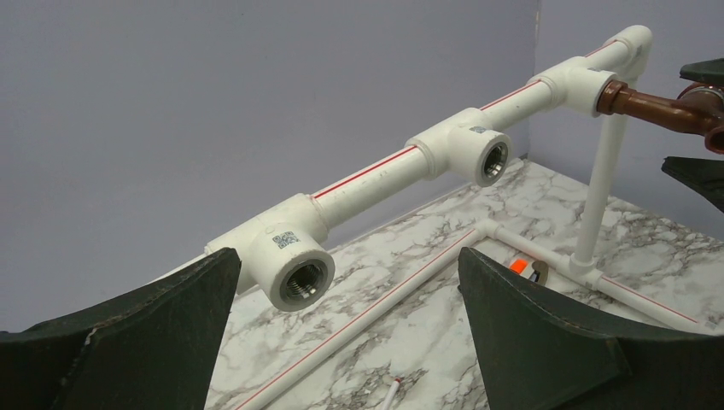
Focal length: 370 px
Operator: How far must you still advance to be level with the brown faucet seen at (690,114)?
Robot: 14cm
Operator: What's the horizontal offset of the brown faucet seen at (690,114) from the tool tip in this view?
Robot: right by 24cm
